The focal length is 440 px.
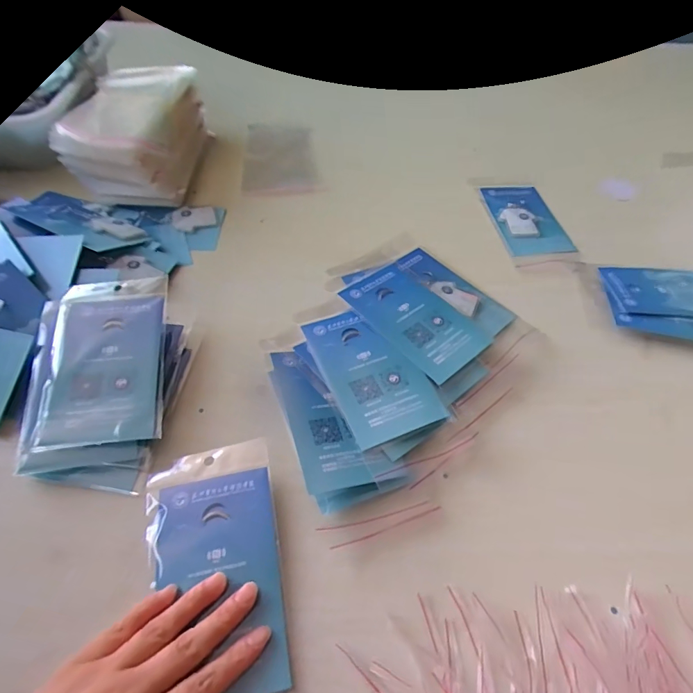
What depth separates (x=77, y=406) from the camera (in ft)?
1.12

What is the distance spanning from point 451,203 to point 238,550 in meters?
0.48

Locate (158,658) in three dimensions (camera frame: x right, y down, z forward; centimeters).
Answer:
(-10.6, 17.6, 24.7)

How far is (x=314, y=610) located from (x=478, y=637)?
105 millimetres

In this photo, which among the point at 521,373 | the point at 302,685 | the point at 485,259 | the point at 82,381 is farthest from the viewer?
the point at 485,259

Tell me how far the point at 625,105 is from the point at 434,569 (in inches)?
47.26

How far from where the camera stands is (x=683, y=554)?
31.5 cm

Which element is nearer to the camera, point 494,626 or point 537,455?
point 494,626

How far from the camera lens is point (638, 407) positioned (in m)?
0.40

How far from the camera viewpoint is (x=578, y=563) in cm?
30.9

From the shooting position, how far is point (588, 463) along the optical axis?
363mm

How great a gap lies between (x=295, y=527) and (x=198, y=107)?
0.62 metres

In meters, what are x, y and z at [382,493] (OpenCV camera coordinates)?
(0.026, 0.108, 0.321)

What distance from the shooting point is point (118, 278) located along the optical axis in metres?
0.45

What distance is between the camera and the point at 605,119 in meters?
1.07

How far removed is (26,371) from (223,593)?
245 mm

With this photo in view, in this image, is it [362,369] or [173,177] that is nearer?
[362,369]

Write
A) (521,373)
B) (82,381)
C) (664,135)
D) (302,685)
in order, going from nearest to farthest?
1. (302,685)
2. (82,381)
3. (521,373)
4. (664,135)

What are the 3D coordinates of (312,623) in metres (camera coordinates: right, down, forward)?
(-0.022, 0.174, 0.275)

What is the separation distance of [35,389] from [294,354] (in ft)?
0.69

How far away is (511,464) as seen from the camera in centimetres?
35.2

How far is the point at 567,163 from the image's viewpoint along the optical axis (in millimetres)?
1145

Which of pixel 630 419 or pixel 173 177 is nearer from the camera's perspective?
pixel 630 419
